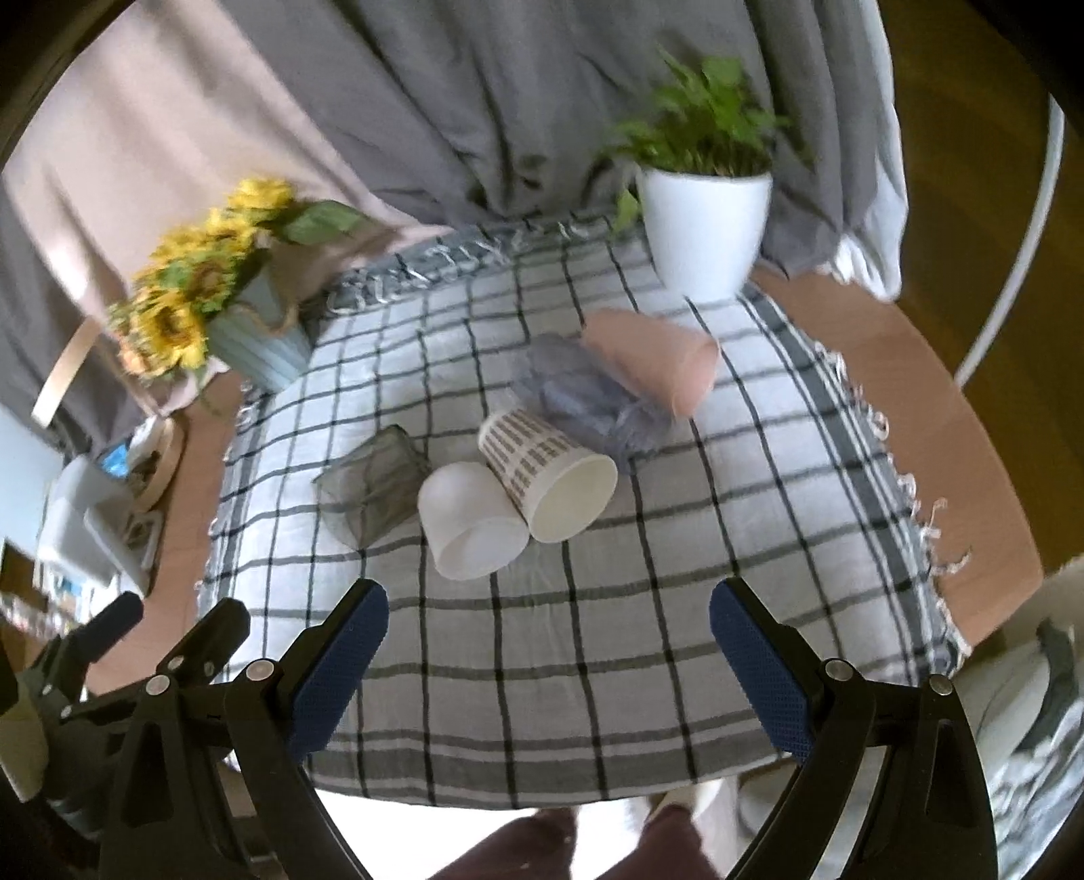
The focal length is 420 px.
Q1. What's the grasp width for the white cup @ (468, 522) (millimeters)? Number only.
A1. 62

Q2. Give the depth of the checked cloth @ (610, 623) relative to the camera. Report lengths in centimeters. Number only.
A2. 26.5

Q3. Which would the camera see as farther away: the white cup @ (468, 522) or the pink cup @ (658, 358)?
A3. pink cup

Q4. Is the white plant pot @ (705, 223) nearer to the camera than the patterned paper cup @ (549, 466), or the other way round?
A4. patterned paper cup

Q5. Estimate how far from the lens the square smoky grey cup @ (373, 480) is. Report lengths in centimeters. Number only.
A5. 35.6

